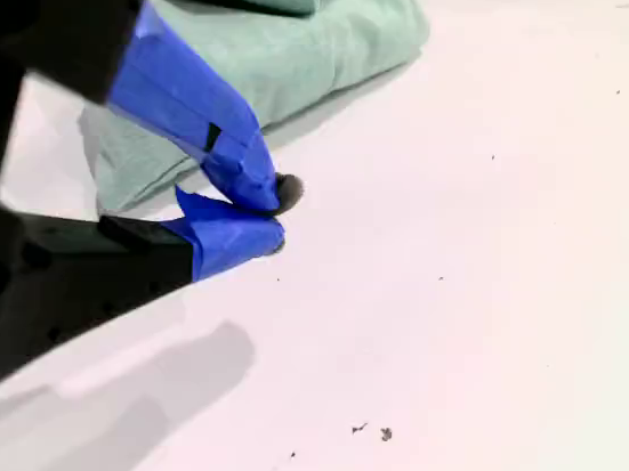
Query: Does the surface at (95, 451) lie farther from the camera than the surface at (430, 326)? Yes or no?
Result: No
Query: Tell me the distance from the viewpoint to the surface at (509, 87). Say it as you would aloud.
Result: Twenty-eight centimetres
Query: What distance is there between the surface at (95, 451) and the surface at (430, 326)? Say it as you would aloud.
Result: Ten centimetres
